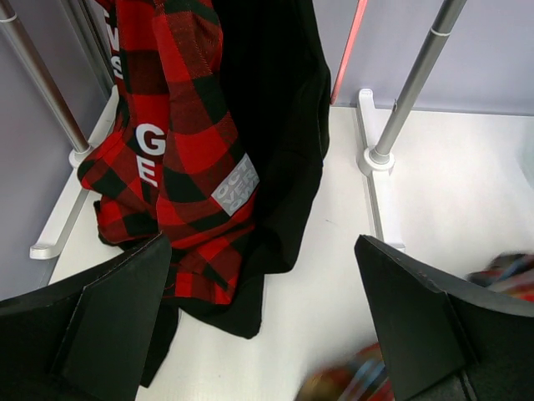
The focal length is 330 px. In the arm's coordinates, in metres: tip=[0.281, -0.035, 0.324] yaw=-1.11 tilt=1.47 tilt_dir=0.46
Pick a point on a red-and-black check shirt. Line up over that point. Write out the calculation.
Red-and-black check shirt: pixel (171, 171)
Going straight down, the gripper lands at: (256, 359)
Gap right in the picture ≈ -0.075 m
Gap up in the picture ≈ 0.101 m
Picture right, in the arm's axes = (cos(yaw), sin(yaw)) = (cos(-1.11), sin(-1.11)) = (0.445, -0.896)
Picture up, in the arm's axes = (-sin(yaw), cos(yaw)) = (0.896, 0.445)
Move = gap right × picture right + gap up × picture up = -0.075 × (0.445, -0.896) + 0.101 × (0.896, 0.445) = (0.057, 0.112) m
Target = tip + move = (0.281, -0.035) + (0.057, 0.112) = (0.338, 0.077) m
Length of the move = √(0.057² + 0.112²) = 0.126 m
Lined up to begin with (within 0.02 m)? 0.126 ≥ 0.02, so no
